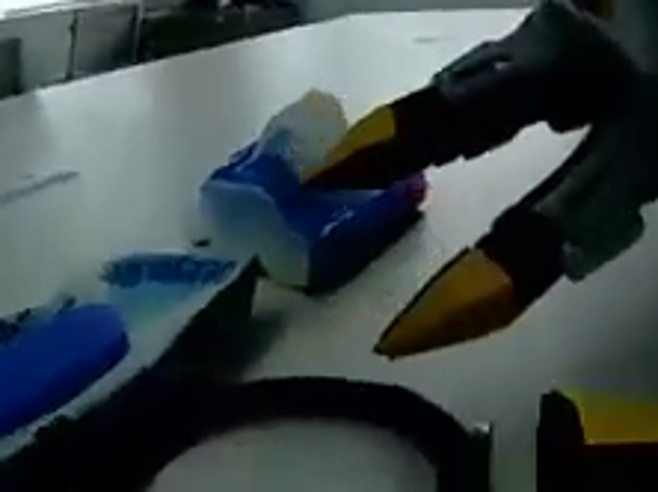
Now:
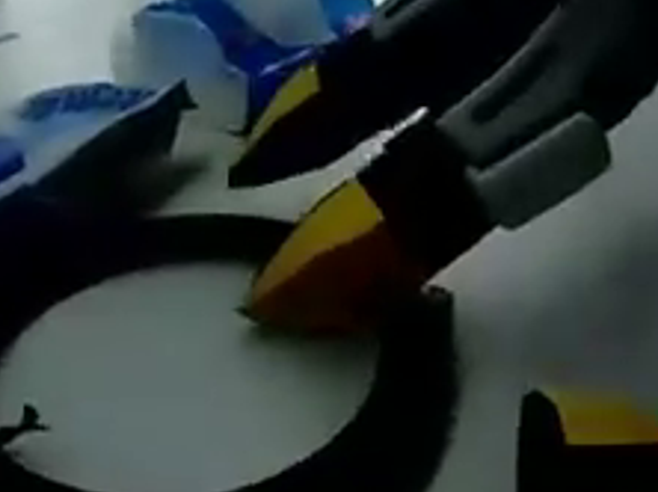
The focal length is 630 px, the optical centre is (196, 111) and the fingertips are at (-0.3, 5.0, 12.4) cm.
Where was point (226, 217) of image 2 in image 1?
[304, 379]
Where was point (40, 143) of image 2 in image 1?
[138, 318]
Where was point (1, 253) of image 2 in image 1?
[131, 424]
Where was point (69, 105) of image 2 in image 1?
[154, 274]
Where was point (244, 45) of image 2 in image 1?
[302, 206]
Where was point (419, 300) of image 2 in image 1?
[467, 438]
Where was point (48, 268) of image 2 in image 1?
[168, 432]
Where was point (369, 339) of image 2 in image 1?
[429, 474]
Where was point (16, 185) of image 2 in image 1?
[135, 367]
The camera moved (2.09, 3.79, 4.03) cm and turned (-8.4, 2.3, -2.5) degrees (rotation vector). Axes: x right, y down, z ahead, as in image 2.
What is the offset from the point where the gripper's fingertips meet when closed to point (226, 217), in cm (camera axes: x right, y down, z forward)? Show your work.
Match in image 1: (304, 379)
Lens distortion: too large to triangulate
Estimated depth ~ 19.7 cm
Right of the camera = (x - centre x) * depth / focal length = (226 - 196) * 19.7 / 630 = 0.9 cm
Down from the camera = (y - centre y) * depth / focal length = (217 - 111) * 19.7 / 630 = 3.3 cm
From the fingertips = (right, down, depth) - fingertips = (0.9, 3.3, 19.7) - (-0.3, 5.0, 12.4) = (1.2, -1.7, 7.3) cm
Would the fingertips close on that exact spot? no
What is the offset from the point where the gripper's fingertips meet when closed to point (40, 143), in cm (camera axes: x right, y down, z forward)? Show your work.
Match in image 1: (138, 318)
Lens distortion: too large to triangulate
Estimated depth ~ 25.7 cm
Right of the camera ~ -6.6 cm
Down from the camera ~ 1.4 cm
From the fingertips = (right, down, depth) - fingertips = (-6.6, 1.4, 25.7) - (-0.3, 5.0, 12.4) = (-6.3, -3.6, 13.3) cm
Would the fingertips close on that exact spot? no
